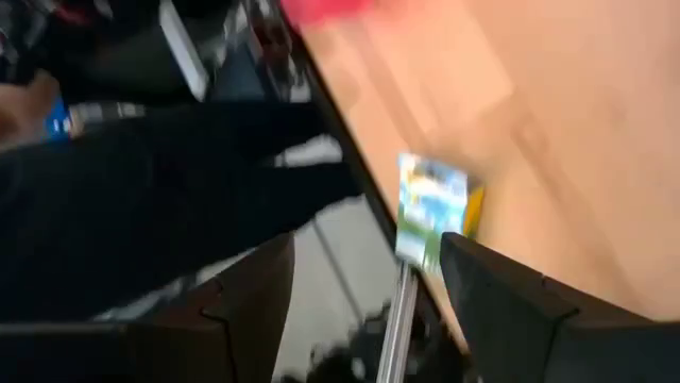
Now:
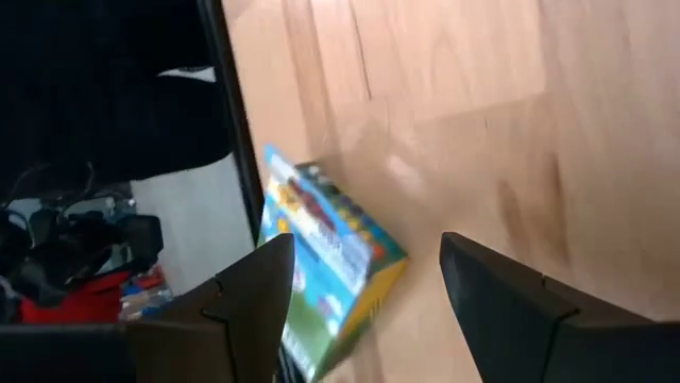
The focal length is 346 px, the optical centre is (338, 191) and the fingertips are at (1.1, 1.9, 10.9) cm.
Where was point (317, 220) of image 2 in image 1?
[434, 180]
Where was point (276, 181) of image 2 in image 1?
[405, 173]
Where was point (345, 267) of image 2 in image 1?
[455, 197]
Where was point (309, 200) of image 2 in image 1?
[428, 171]
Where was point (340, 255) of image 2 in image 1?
[450, 193]
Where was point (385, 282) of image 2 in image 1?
[477, 200]
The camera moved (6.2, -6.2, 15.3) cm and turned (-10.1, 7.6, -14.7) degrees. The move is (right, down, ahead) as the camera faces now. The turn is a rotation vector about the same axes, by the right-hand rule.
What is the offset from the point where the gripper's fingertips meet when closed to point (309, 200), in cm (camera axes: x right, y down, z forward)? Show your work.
In image 1: (428, 171)
Lens distortion: small
With the camera's turn undone = (428, 171) rotated by (10.1, -7.6, 14.7) degrees = (392, 128)
Disparity in x = 392 - 309 = 83 px
Pixels from centre = 392 - 338 = 54 px
Depth = (focal length * move right - pixels from centre * move ahead) / disparity = (346 * 6.2 - 54 * 15.3) / 83 = (2145.2 - 826.2) / 83 = 1319 / 83 = 15.9 cm
Right of the camera = (x - centre x) * depth / focal length = (309 - 338) * 15.9 / 346 = -1.3 cm
Down from the camera = (y - centre y) * depth / focal length = (200 - 191) * 15.9 / 346 = 0.4 cm
Offset = (right, down, depth) - fingertips = (-1.3, 0.4, 15.9) - (1.1, 1.9, 10.9) = (-2.4, -1.5, 5.0) cm
Between the fingers? no
